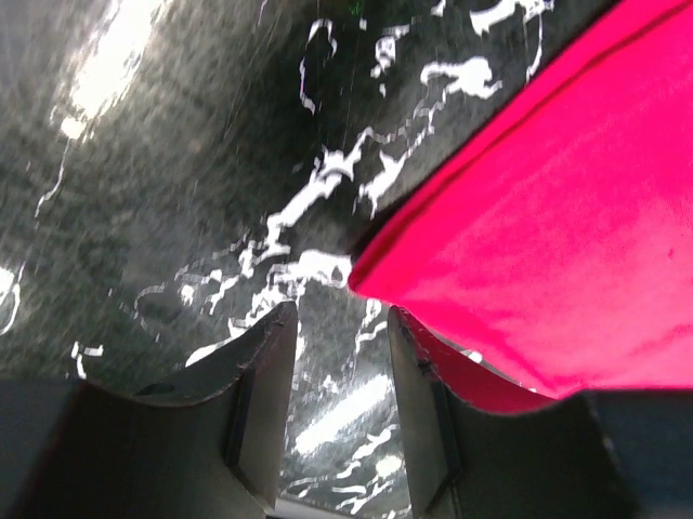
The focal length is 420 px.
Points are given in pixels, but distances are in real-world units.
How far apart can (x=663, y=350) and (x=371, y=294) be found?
0.158m

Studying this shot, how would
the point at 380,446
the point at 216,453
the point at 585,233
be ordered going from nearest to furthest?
the point at 216,453, the point at 585,233, the point at 380,446

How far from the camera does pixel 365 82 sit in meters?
0.117

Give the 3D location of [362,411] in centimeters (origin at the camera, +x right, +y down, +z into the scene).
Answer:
(0.7, 7.5, 21.4)

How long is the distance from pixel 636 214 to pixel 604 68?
6.0 centimetres

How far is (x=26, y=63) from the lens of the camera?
0.342 ft

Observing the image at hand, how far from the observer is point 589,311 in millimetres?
184

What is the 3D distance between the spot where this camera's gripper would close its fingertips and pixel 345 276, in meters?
0.017

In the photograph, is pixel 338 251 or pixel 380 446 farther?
pixel 380 446

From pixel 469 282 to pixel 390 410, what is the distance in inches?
3.54

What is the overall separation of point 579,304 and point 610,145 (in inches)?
2.89

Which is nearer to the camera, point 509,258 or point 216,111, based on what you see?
point 216,111

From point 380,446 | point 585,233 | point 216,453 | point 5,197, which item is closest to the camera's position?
point 216,453

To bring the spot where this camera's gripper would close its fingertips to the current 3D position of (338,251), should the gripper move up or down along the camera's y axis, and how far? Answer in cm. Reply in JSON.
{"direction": "up", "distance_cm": 2.4}

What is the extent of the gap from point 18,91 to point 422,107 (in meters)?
0.108

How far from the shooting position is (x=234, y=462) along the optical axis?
0.074 metres

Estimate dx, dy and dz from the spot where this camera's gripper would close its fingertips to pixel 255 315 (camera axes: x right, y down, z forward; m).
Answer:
(-0.035, 0.001, 0.016)

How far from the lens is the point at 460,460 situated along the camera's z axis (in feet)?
0.215

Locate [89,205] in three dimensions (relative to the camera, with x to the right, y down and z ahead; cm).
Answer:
(-8.0, -1.8, 12.9)

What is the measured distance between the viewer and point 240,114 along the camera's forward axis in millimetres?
118

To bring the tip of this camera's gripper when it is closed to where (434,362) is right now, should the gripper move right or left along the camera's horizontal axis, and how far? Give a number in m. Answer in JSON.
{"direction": "right", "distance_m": 0.021}

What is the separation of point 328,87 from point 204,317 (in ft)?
0.320

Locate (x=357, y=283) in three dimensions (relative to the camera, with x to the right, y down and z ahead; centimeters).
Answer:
(0.4, 0.8, 15.7)

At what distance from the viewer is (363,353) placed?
18.7 centimetres

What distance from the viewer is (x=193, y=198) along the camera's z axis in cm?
13.2

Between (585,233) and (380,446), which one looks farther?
(380,446)

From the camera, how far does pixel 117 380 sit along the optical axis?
17.8 centimetres
